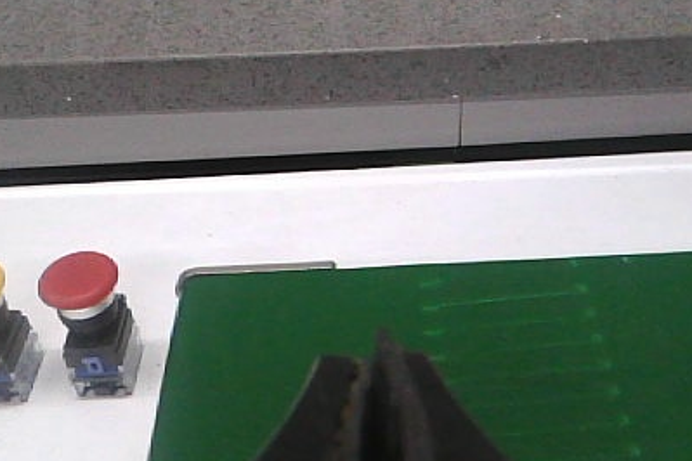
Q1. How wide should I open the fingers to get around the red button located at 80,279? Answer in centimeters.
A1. From the image, the width of the red button located at 80,279 is estimated at 3.8 cm.

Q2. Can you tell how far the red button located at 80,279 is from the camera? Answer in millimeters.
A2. Seen from the camera, the red button located at 80,279 lies at a depth of 419 mm.

